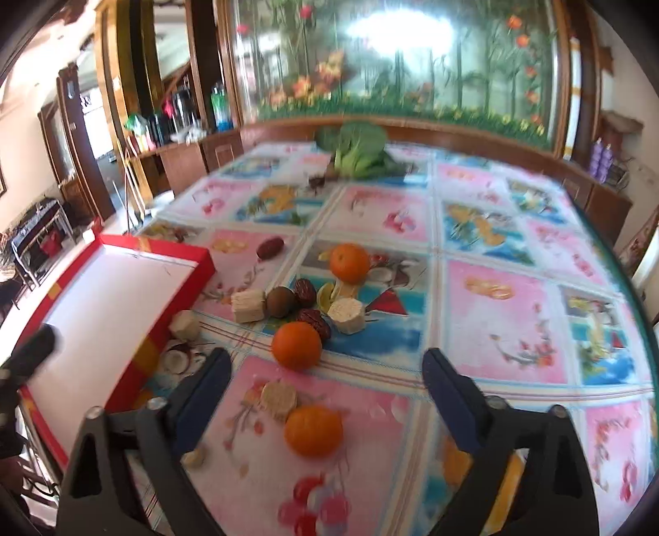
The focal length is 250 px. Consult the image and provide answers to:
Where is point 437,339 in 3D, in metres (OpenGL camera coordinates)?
(0.084, -0.046, -0.176)

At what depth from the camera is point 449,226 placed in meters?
0.283

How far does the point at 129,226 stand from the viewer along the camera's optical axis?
173.7cm

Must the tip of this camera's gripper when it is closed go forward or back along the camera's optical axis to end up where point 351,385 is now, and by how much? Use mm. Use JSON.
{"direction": "forward", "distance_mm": 28}

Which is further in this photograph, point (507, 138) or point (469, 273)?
point (507, 138)

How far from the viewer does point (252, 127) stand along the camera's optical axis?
1.193 meters

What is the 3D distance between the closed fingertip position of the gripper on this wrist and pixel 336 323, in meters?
0.053

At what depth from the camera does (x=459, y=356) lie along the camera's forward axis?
0.162 m

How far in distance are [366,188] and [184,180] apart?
1495 millimetres

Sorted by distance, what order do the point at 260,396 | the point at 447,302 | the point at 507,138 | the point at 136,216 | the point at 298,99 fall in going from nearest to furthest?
the point at 260,396
the point at 447,302
the point at 507,138
the point at 298,99
the point at 136,216

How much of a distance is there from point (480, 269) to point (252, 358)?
0.228 metres

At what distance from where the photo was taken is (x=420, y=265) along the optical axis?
235mm

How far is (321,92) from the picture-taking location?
1030 millimetres

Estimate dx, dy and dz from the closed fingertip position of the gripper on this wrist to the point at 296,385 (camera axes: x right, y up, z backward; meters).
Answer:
(-0.022, -0.035, -0.030)

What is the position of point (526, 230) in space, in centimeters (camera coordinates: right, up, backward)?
(28.5, 6.9, -27.4)

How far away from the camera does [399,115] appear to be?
1.017 metres

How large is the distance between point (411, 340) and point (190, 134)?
1.568 metres

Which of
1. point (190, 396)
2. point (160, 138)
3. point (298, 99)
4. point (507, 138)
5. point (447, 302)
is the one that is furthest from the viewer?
point (160, 138)

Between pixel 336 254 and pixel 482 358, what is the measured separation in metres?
0.147

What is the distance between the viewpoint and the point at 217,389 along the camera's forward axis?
8.6 cm

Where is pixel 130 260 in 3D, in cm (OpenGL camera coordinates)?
(-26.4, 2.5, -26.7)

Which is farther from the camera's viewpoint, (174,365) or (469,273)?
(469,273)

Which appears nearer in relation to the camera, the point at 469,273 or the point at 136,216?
the point at 469,273

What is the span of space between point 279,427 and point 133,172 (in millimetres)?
2231

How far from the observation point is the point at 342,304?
19.0 centimetres

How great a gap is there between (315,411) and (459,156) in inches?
21.63

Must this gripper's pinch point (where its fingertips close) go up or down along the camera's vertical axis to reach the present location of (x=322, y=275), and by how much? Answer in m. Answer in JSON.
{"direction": "up", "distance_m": 0.040}
